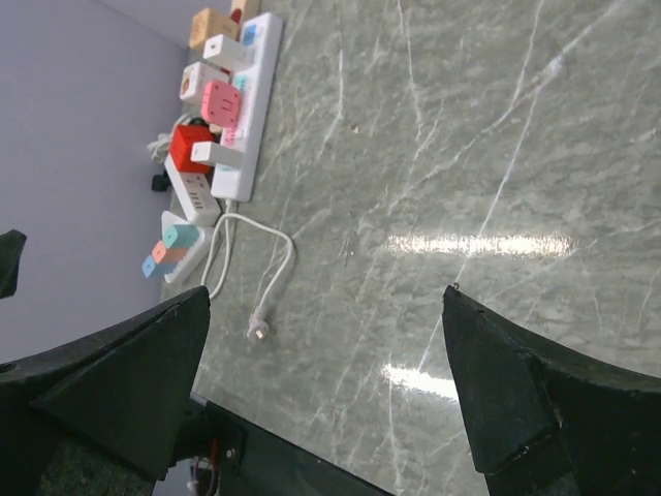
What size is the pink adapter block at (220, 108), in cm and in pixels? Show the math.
Actual size ≈ 6.7 cm
Edges: (217, 125), (225, 82)
Size in pixels = √((225 − 217)² + (125 − 82)²) = 44 px
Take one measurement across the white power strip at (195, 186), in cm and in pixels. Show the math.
Actual size ≈ 5.9 cm
Edges: (176, 195), (207, 182)
Size in pixels = √((207 − 176)² + (195 − 182)²) = 34 px
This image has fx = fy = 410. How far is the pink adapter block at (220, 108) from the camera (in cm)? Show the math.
Distance from the camera = focal length × actual size / size in pixels = 410 × 6.7 / 44 = 62.4 cm
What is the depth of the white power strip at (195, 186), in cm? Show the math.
Distance from the camera = focal length × actual size / size in pixels = 410 × 5.9 / 34 = 71.1 cm
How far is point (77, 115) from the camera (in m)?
0.78
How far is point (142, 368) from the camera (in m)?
0.10
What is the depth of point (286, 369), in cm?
55.8
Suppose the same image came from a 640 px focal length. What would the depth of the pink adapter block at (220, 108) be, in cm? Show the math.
Distance from the camera = focal length × actual size / size in pixels = 640 × 6.7 / 44 = 97.5 cm
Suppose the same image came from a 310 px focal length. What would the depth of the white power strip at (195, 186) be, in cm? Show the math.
Distance from the camera = focal length × actual size / size in pixels = 310 × 5.9 / 34 = 53.8 cm
